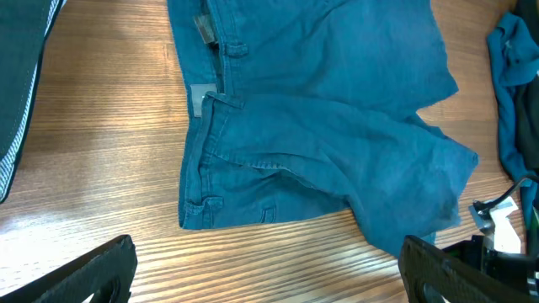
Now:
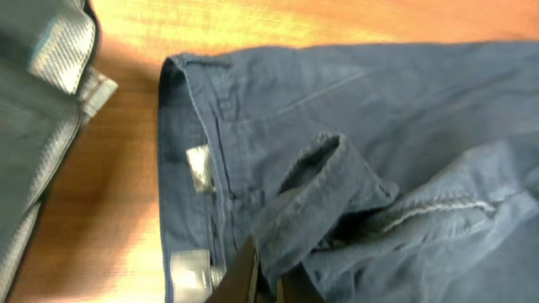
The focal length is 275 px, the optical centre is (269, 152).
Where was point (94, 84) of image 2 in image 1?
out of view
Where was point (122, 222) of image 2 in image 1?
[94, 101]
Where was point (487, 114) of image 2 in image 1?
[366, 20]
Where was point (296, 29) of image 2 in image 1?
out of view
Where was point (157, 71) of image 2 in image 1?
out of view
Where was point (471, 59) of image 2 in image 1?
out of view
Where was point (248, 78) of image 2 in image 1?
out of view
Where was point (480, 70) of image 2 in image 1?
out of view
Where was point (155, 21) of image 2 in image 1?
out of view
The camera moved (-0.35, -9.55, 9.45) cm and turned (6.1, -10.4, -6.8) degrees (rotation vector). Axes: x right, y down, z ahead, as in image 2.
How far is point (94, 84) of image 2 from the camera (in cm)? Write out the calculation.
Same point in image 1: out of view, so can't triangulate
Depth by eye ≈ 22.1 cm
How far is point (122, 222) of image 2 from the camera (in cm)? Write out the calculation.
Same point in image 1: (94, 101)
Lens distortion: small
With the camera's turn undone = (94, 101) rotated by (-6.1, 10.4, 6.8) degrees = (164, 119)
Disparity in y = 119 − 222 = -103 px
Pixels from centre = 119 − 152 = -33 px
Depth = (focal length × move down − pixels from centre × move ahead) / disparity = (275 × (-9.55) − (-33) × 9.45) / (-103) = (-2626.25 − (-311.85)) / (-103) = -2314.4 / (-103) = 22.5 cm
